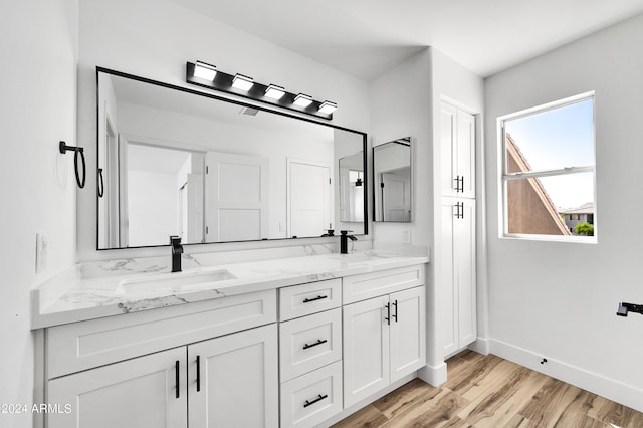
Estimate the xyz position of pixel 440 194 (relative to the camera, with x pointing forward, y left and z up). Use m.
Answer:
(2.24, -0.94, 0.15)

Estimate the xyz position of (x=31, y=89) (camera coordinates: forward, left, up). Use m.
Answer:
(0.91, 0.93, 0.40)

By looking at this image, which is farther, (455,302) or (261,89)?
(455,302)

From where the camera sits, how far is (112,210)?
1.53 meters

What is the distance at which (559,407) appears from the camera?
6.23 ft

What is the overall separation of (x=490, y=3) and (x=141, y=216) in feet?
7.99

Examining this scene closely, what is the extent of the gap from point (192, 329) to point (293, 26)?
1946mm

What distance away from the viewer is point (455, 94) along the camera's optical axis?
94.1 inches

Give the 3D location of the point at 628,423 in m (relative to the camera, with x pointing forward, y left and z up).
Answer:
(1.73, -1.87, -1.28)

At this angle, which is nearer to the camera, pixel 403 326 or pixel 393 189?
pixel 403 326

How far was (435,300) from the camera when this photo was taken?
2.16 m

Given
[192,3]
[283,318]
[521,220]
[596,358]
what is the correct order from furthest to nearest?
[521,220]
[596,358]
[192,3]
[283,318]

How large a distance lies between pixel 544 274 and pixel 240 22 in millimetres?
2963

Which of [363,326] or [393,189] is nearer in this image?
[363,326]

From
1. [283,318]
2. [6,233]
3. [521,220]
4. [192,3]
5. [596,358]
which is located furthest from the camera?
[521,220]

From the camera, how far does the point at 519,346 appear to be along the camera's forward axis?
2.45m

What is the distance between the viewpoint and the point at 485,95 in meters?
2.69

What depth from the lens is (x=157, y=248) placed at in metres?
1.67

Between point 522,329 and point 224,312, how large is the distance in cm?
250

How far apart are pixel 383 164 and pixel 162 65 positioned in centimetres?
176

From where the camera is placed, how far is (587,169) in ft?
6.92

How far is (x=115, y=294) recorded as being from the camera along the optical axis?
1157mm

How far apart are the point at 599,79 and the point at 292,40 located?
2204mm
